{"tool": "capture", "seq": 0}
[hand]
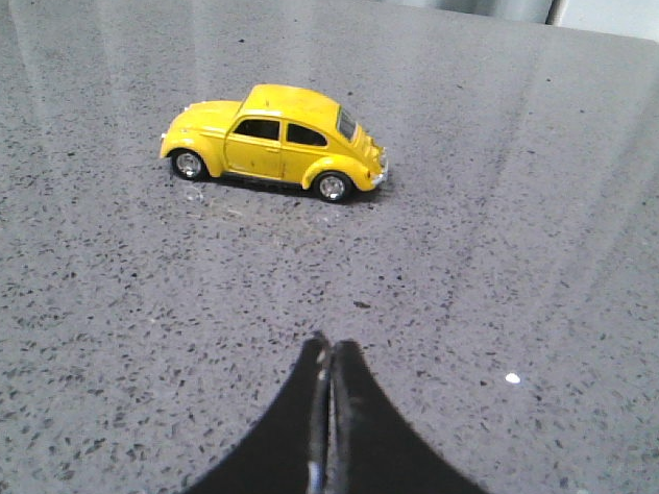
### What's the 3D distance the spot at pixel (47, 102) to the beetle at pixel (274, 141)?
about 153 millimeters

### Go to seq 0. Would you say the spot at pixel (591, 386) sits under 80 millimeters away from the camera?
no

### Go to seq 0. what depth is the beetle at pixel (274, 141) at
about 229 millimeters

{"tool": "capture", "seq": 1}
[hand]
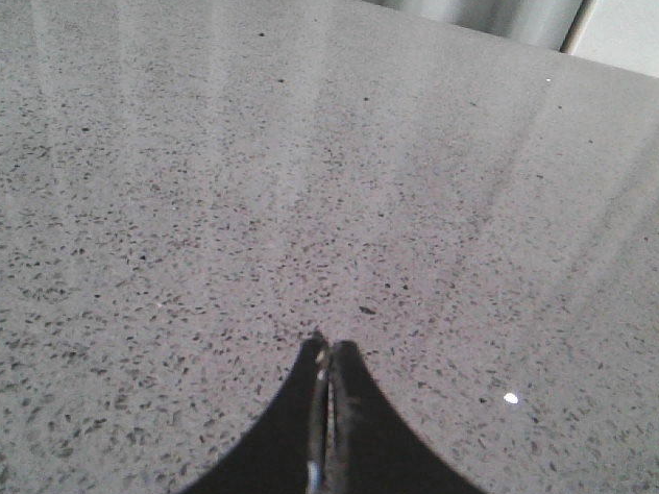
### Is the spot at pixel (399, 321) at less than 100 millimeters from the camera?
no

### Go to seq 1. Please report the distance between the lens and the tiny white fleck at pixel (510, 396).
about 173 millimeters

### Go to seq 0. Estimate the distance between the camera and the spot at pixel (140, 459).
about 138 millimeters

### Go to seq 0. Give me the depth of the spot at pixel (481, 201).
about 257 millimeters

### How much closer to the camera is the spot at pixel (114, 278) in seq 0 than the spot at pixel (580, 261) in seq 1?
58 millimeters

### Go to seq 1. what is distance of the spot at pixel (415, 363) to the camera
about 176 millimeters

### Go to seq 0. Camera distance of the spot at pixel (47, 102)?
about 291 millimeters

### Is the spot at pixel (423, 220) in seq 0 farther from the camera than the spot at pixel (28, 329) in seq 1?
yes

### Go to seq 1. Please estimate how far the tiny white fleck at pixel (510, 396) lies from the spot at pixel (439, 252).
about 73 millimeters

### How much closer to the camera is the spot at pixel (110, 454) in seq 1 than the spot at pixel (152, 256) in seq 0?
67 millimeters

